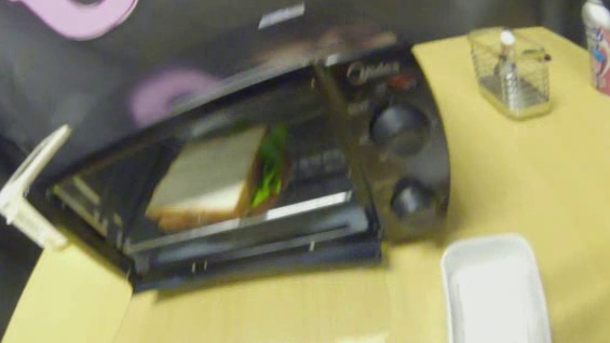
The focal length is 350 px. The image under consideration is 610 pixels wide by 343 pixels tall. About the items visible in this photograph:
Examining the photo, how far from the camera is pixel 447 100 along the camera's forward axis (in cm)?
46.2

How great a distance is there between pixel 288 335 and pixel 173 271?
5.82 inches

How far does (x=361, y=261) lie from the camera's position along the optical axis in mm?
287

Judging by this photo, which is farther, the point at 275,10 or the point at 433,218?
the point at 275,10

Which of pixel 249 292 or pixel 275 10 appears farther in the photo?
pixel 275 10

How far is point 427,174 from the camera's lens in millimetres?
243

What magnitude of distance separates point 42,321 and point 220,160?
1.462 feet

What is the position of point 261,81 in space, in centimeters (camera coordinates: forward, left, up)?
(20.6, 2.3, 6.3)

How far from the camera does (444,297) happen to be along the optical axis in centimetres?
25.3

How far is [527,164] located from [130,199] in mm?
436

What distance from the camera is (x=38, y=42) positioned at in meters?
0.618

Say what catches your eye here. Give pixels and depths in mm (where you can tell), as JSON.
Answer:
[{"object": "black toaster oven", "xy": [269, 159], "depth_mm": 316}, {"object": "bottle", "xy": [604, 45]}, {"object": "small wire basket", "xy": [510, 72]}, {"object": "white tray", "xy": [498, 326], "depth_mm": 211}, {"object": "sandwich", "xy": [214, 181], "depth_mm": 294}]

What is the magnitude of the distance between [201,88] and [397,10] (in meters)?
0.567

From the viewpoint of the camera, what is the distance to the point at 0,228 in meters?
0.668

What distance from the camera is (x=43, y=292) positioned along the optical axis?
0.462m

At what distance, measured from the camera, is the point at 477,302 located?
23.3 centimetres

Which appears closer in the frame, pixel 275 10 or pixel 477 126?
pixel 477 126

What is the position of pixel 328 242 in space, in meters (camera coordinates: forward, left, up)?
(0.303, -0.022, -0.069)
